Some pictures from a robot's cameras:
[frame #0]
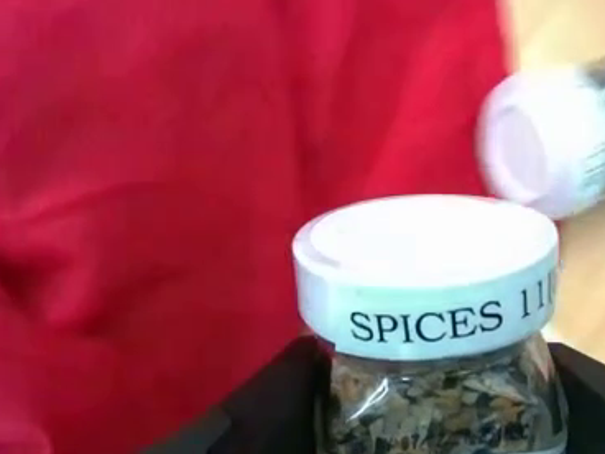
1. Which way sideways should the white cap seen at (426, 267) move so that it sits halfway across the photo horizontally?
Left
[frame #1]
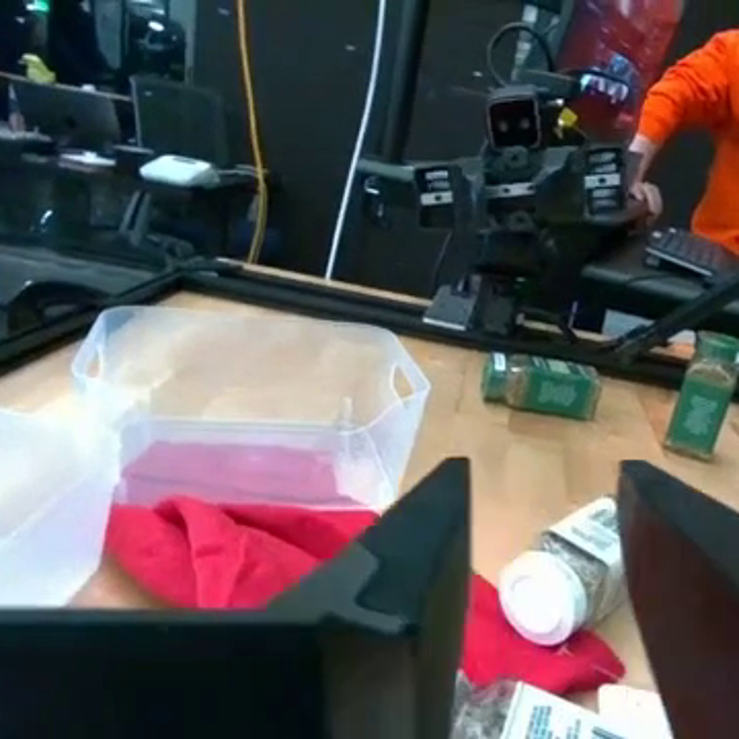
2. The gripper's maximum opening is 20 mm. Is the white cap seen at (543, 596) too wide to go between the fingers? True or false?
True
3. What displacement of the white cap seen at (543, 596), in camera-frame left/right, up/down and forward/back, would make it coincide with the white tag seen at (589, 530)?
30 mm right, 25 mm up, 35 mm forward
